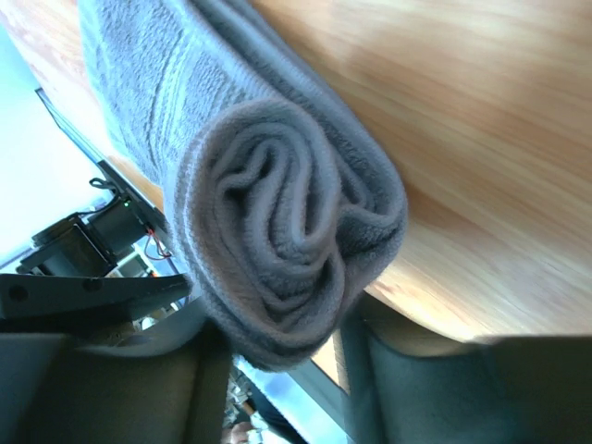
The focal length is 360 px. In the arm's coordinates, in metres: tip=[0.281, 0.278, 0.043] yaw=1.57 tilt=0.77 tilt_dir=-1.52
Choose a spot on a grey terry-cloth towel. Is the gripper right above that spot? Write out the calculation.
Grey terry-cloth towel: pixel (287, 203)
Spot straight below the gripper: (337, 226)
Error right in the picture ~ 0.009 m (measured in the arm's xy plane; from this camera angle, the point appears left of the landing spot)
Error up in the picture ~ 0.056 m
Picture right, in the arm's axes = (cos(yaw), sin(yaw)) = (cos(1.57), sin(1.57)) = (0.001, 1.000)
Picture up, in the arm's axes = (-sin(yaw), cos(yaw)) = (-1.000, 0.001)
Move = error right * picture right + error up * picture up = 0.009 * (0.001, 1.000) + 0.056 * (-1.000, 0.001) = (-0.056, 0.009) m
New position = tip + move = (0.281, 0.278) + (-0.056, 0.009) = (0.225, 0.287) m
Distance to move = sqrt((-0.056)**2 + 0.009**2) = 0.057 m
Lined up (within 0.02 m)? 0.057 >= 0.02, so no
